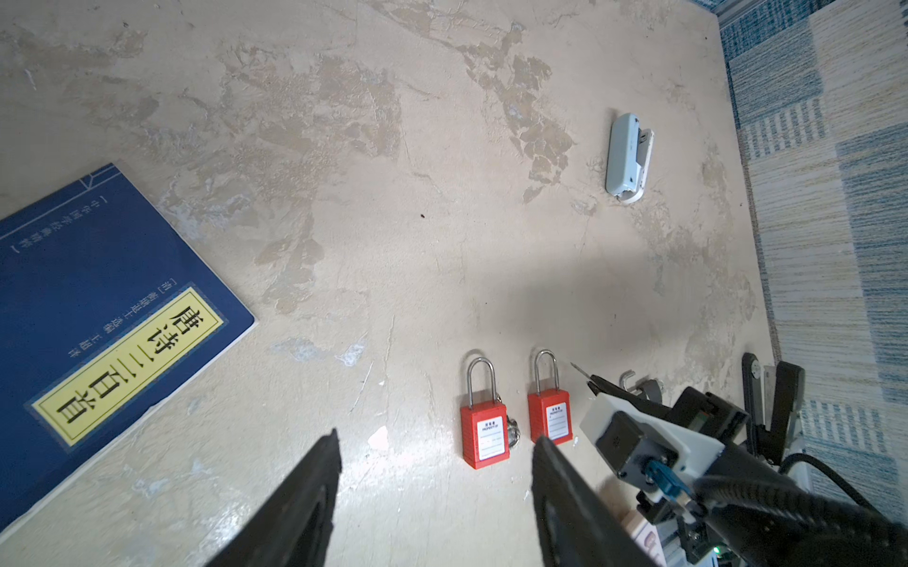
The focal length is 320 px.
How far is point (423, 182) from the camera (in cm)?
30.2
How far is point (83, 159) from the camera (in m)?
0.201
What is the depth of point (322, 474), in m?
0.079
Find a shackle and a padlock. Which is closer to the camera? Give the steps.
Shackle: at (544, 351), depth ≈ 33.6 cm
Padlock: at (484, 418), depth ≈ 28.2 cm
Compare the depths: 28.2 < 33.6
Answer: padlock
